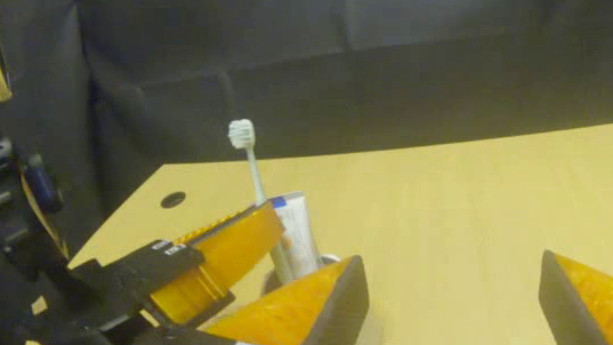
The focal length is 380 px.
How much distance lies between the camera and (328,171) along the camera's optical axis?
60.2 centimetres

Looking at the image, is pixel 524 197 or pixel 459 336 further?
pixel 524 197

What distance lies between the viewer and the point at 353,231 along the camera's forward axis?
17.63 inches

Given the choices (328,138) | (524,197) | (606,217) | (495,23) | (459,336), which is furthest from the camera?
(328,138)

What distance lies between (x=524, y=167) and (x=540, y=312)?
0.898 feet

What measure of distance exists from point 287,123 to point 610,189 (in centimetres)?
61.3

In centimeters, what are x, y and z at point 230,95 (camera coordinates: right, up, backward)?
(-17.8, 18.0, -78.9)

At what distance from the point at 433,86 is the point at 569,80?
250 millimetres

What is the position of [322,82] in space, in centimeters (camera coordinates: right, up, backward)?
(2.6, 19.2, -68.8)

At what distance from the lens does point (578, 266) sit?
0.350ft

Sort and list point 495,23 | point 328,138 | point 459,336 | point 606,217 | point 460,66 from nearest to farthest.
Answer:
point 459,336, point 606,217, point 495,23, point 460,66, point 328,138

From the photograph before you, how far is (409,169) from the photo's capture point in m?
0.54

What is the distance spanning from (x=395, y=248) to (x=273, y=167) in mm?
334

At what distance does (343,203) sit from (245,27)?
0.45 m

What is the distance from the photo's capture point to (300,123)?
75.6 cm

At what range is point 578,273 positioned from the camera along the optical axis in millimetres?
102

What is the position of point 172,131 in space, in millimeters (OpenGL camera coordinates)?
(-359, 100, -911)

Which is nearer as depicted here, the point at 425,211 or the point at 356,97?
the point at 425,211

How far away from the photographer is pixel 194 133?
885 millimetres

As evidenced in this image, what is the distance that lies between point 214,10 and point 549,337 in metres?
0.82

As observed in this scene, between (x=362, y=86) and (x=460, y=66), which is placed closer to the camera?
(x=460, y=66)

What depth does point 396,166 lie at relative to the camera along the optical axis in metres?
0.56

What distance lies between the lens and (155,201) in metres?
0.66
